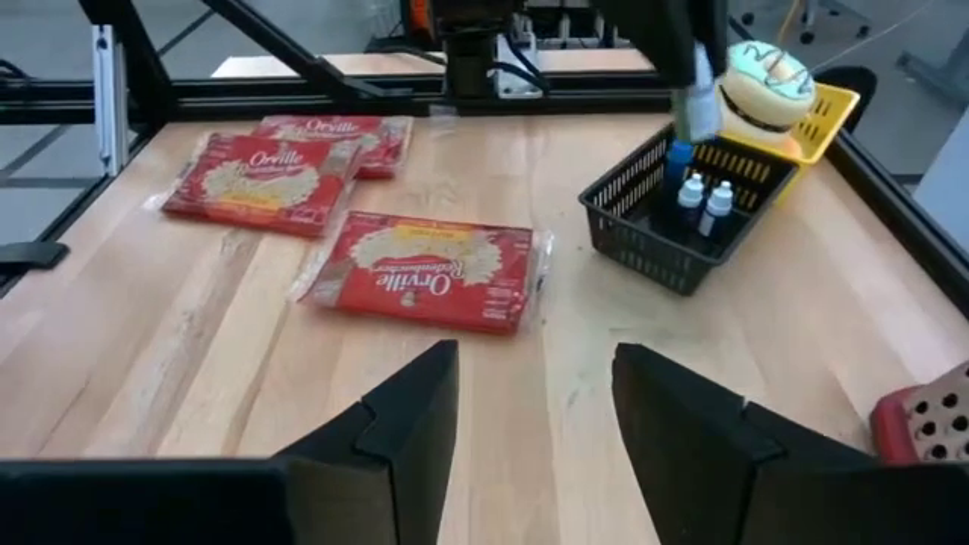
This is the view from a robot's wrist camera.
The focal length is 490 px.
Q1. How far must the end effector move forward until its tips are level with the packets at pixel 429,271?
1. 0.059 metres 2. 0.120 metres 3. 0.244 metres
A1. 3

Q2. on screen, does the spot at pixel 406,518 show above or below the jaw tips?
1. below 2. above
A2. 1

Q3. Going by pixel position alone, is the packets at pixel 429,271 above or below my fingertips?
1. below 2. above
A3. 2

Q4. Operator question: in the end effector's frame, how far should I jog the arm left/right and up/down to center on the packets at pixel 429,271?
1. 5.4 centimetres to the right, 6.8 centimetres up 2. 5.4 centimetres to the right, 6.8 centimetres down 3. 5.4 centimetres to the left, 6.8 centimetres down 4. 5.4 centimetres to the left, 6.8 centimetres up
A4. 3

